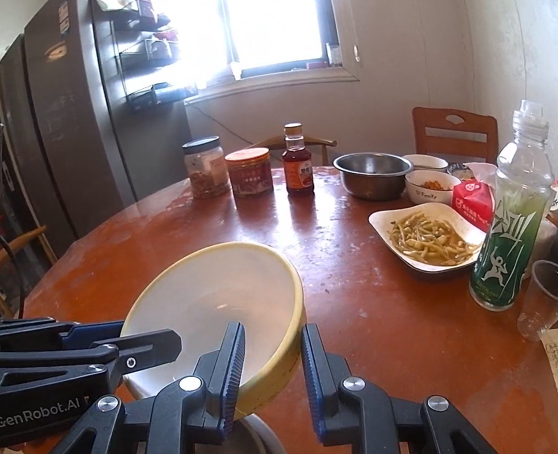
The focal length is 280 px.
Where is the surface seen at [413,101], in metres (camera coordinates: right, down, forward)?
(0.660, -0.642, 1.158)

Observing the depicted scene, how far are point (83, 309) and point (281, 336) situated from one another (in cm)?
38.2

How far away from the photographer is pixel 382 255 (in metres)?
0.372

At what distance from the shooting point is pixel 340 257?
1.259 ft

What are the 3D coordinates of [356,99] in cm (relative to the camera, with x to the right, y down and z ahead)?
(38.2, -64.0, 123.1)

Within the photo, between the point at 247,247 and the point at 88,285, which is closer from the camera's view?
the point at 247,247

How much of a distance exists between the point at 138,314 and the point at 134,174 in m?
1.064

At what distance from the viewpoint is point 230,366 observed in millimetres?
86

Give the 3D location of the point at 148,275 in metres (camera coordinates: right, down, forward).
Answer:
(-0.211, 0.074, 0.407)

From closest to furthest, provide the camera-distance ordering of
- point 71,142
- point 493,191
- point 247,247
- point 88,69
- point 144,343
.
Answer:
1. point 144,343
2. point 247,247
3. point 493,191
4. point 88,69
5. point 71,142

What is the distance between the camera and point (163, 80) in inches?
45.24

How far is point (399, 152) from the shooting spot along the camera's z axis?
1.299 meters

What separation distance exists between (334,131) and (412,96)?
1.481ft

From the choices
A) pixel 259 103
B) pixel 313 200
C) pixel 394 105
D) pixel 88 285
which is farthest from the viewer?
pixel 259 103

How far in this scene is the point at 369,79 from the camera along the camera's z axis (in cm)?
116.4

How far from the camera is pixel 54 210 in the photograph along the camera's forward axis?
1.129 metres

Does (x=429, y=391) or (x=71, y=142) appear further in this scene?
(x=71, y=142)

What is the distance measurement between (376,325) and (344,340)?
1.58 inches

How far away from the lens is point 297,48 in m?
1.239

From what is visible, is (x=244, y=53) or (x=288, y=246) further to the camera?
(x=244, y=53)

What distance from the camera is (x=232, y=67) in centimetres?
129.5

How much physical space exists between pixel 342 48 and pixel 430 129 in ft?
1.850

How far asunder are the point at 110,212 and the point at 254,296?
110.7 centimetres
